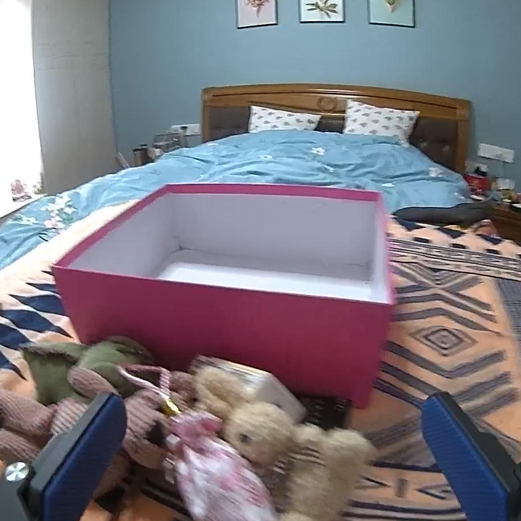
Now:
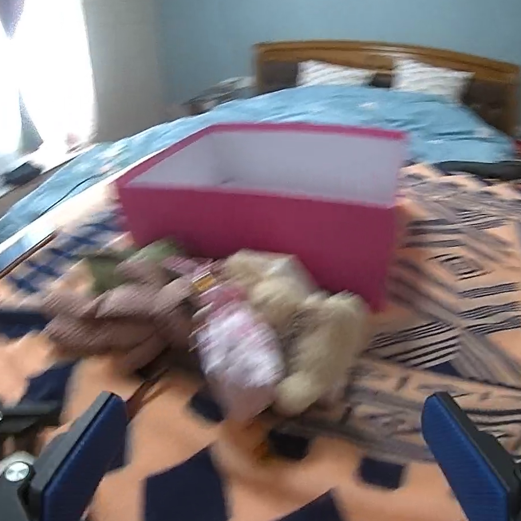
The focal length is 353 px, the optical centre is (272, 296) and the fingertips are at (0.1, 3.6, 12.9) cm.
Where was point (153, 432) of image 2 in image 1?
out of view
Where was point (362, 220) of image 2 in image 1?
[351, 318]
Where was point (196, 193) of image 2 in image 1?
[152, 282]
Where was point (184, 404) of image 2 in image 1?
out of view
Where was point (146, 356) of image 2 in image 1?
[112, 479]
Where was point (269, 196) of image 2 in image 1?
[240, 292]
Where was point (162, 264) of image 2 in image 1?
[117, 370]
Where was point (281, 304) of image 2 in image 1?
[269, 439]
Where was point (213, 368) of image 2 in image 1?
[199, 514]
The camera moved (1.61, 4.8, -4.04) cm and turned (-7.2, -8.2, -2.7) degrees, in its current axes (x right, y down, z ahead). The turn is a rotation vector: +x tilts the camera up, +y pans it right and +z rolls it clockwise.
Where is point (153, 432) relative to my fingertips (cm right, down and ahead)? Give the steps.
Match in image 1: out of view, so can't triangulate
Depth ≈ 23.1 cm
Right of the camera ≈ -8.6 cm
Down from the camera ≈ 9.8 cm
Offset = (right, down, depth) - fingertips = (-8.6, 9.8, 23.1) - (0.1, 3.6, 12.9) = (-8.7, 6.2, 10.2) cm
Between the fingers? no
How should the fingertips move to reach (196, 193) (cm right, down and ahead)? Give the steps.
Match in image 1: (152, 282)
Lens distortion: too large to triangulate
Depth ≈ 30.1 cm
Right of the camera ≈ -6.7 cm
Down from the camera ≈ -9.1 cm
Offset = (right, down, depth) - fingertips = (-6.7, -9.1, 30.1) - (0.1, 3.6, 12.9) = (-6.8, -12.7, 17.2) cm
Between the fingers? no
